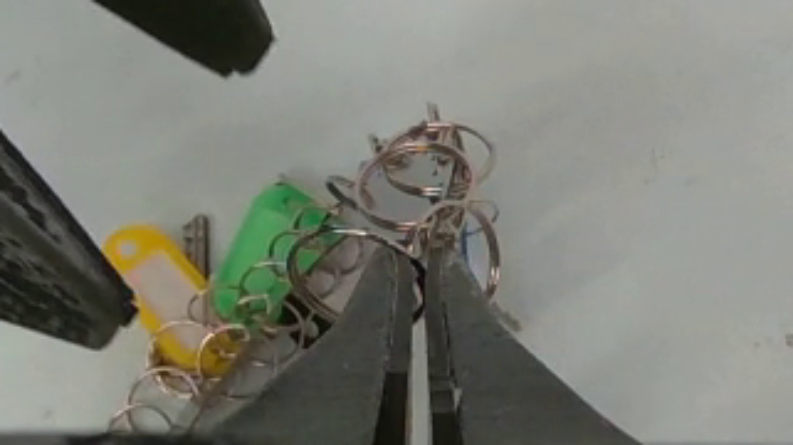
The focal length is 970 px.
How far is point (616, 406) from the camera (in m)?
0.278
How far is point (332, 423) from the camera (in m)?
0.083
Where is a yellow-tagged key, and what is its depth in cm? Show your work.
Location: (151, 260)
Endpoints: (132, 225), (211, 371)
Size in the image = sqrt((211 - 132)^2 + (371 - 225)^2) = 166 px
Real size: about 4.9 cm
Depth = focal length * real size / size in the image = 970 * 4.9 / 166 = 28.6 cm
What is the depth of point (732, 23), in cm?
35.1
